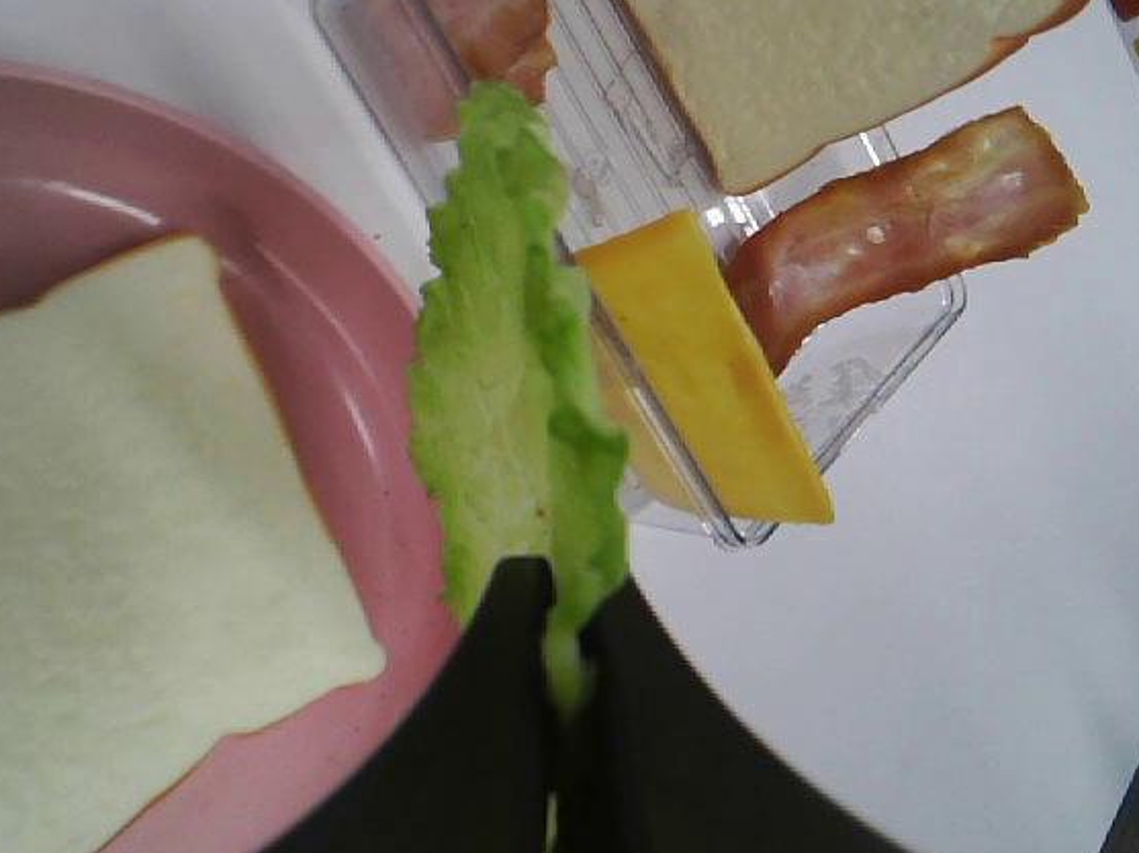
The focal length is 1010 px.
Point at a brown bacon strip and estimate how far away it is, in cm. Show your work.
Pixel: (992, 193)
Edges: (873, 169), (926, 282)
Size in pixels = sqrt((926 - 873)**2 + (282 - 169)**2) = 125 px
Real size ~ 4.1 cm
Distance = focal length * real size / size in pixels = 1010 * 4.1 / 125 = 33.1 cm
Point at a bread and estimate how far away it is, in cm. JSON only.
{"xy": [796, 31], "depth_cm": 29.6}
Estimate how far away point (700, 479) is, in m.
0.253
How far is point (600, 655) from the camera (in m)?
0.093
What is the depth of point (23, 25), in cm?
22.9
